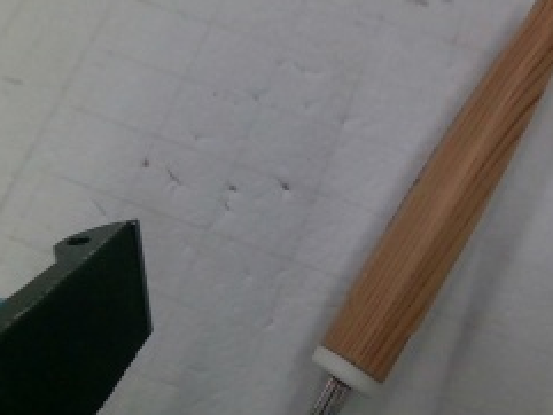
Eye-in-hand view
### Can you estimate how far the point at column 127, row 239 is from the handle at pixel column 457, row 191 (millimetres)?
74 mm.

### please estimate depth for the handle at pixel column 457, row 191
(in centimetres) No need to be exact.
11 cm.

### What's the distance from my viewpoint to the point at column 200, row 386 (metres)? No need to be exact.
0.13 m.

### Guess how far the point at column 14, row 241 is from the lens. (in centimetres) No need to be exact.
14 cm.

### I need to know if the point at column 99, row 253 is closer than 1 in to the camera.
No.

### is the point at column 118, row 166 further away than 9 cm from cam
Yes.

